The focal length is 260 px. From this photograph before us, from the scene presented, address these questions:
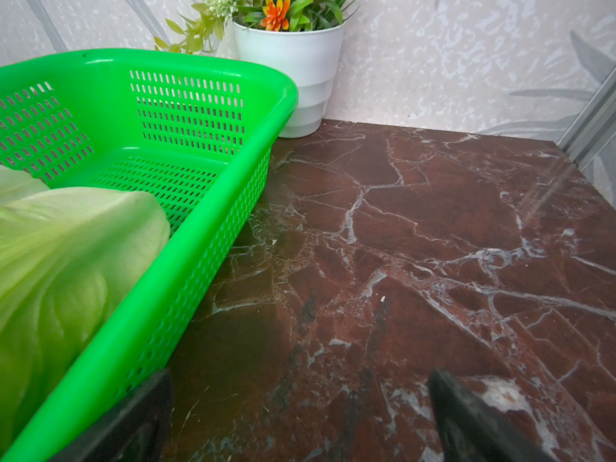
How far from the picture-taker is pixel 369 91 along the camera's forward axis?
0.40 metres

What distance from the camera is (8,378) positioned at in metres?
0.08

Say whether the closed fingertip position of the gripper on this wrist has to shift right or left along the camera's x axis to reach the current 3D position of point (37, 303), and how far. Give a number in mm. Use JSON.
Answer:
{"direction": "left", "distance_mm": 95}

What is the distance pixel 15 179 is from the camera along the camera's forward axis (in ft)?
0.55

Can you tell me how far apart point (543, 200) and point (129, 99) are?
47.0 cm

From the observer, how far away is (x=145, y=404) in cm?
7.7

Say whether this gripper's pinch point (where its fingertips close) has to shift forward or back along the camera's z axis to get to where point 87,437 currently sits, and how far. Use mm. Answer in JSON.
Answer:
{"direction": "back", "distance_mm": 33}

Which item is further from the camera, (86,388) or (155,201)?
(155,201)

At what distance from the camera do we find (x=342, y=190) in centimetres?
28.6

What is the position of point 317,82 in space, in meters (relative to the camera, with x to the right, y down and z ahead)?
(0.011, -0.160, 0.303)

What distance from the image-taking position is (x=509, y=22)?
32.8 cm

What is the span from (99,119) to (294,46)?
0.23 meters

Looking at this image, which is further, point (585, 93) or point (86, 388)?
point (585, 93)

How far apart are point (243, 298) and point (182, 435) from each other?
83 millimetres

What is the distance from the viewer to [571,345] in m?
0.19

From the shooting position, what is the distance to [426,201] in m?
0.28

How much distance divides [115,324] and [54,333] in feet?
0.12

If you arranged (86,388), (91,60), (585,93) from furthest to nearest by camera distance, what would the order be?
(585,93)
(91,60)
(86,388)

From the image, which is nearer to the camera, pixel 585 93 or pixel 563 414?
pixel 563 414

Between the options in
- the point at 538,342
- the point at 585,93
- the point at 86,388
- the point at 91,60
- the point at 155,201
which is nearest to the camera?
the point at 86,388

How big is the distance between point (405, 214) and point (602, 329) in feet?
0.52

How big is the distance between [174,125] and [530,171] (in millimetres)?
428

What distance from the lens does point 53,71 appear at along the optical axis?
0.811ft

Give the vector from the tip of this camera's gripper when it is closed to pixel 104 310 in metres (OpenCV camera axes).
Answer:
(-0.084, -0.019, 0.013)

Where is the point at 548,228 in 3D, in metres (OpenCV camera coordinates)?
(0.237, -0.003, 0.266)

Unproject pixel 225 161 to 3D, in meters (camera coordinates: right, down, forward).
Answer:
(-0.096, -0.074, 0.294)

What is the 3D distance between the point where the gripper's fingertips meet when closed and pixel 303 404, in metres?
0.07
